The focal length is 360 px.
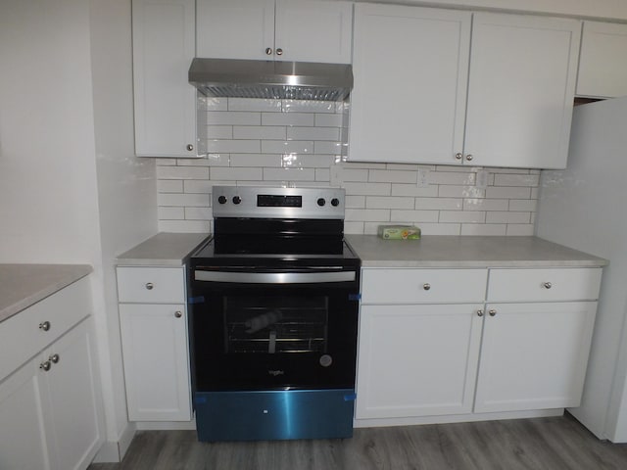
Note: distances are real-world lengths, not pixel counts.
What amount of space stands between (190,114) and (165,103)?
5.1 inches

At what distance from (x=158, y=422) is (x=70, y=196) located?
1.17m

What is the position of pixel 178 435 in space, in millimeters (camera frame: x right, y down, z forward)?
(-671, 998, 1797)

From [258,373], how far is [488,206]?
66.6 inches

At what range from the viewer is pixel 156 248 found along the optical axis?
176 centimetres

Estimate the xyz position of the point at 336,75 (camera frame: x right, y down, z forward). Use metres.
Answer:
(0.11, -0.73, 1.65)

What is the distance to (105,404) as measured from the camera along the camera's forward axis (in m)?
1.59

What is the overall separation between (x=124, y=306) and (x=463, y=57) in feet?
6.59

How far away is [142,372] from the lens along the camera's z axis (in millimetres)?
1663

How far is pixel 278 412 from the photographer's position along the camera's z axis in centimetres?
170

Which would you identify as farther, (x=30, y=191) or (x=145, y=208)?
(x=145, y=208)

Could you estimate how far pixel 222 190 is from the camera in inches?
79.7

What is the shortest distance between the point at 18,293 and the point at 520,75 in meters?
2.34

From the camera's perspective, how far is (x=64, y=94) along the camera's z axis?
1349mm

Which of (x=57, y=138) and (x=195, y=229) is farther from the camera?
(x=195, y=229)

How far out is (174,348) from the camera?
64.9 inches

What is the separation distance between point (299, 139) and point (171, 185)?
0.79 m

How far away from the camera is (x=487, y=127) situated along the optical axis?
6.15ft

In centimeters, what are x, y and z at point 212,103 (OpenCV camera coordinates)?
(-57, -74, 203)

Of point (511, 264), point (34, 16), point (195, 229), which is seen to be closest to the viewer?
point (34, 16)

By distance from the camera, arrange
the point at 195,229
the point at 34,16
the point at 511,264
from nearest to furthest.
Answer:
1. the point at 34,16
2. the point at 511,264
3. the point at 195,229

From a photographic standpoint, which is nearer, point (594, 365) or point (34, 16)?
point (34, 16)

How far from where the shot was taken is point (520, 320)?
1.78 m
